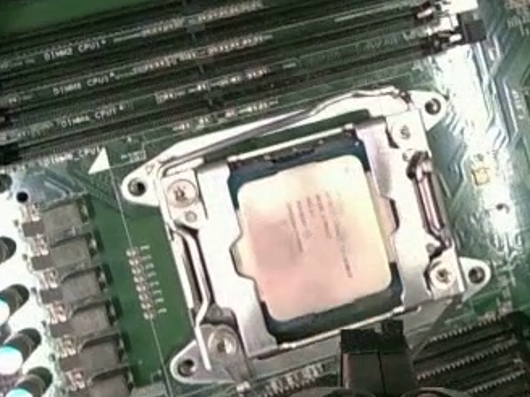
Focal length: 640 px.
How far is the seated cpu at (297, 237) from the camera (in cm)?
19.3
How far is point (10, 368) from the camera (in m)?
0.176
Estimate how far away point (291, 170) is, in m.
0.189
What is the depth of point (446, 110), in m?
0.206
